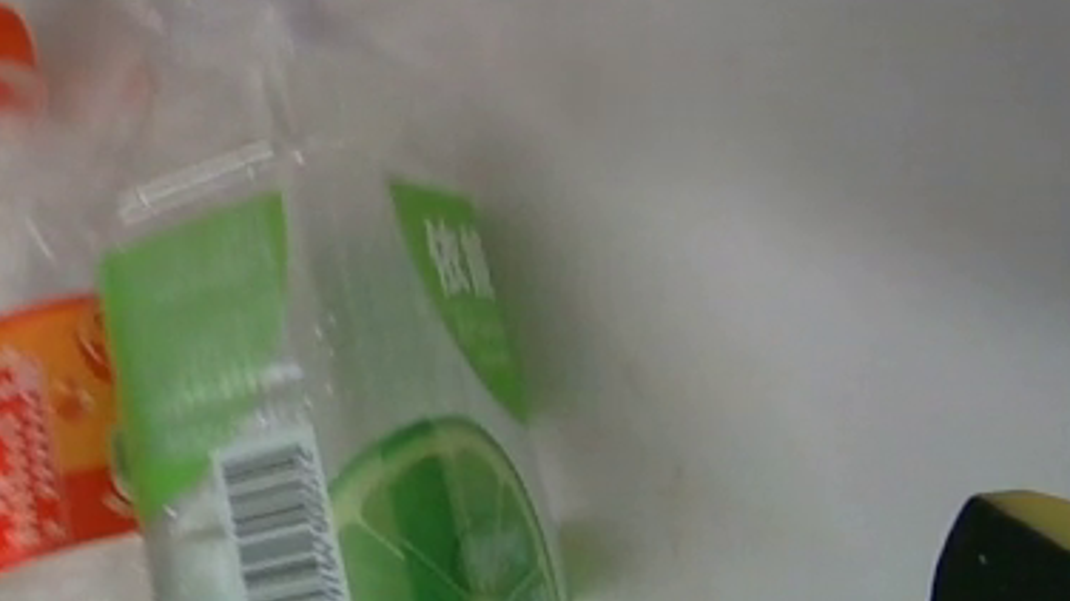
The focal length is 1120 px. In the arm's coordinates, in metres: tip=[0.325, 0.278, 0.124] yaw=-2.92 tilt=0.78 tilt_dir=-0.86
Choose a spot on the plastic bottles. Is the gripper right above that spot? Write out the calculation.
Plastic bottles: at (322, 508)
Spot straight below the gripper: (648, 455)
Error right in the image ≈ -0.032 m
Error up in the image ≈ -0.005 m
Image right, in the arm's axes = (cos(yaw), sin(yaw)) = (cos(-2.92), sin(-2.92)) = (-0.976, -0.220)
Image up, in the arm's axes = (-sin(yaw), cos(yaw)) = (0.220, -0.976)
Move = error right · image right + error up · image up = -0.032 · (-0.976, -0.220) + (-0.005) · (0.220, -0.976) = (0.030, 0.012) m
Goal = tip + move = (0.325, 0.278) + (0.030, 0.012) = (0.355, 0.290) m
Distance to move = √(0.030² + 0.012²) = 0.032 m
Lined up (within 0.02 m)? 0.032 ≥ 0.02, so no
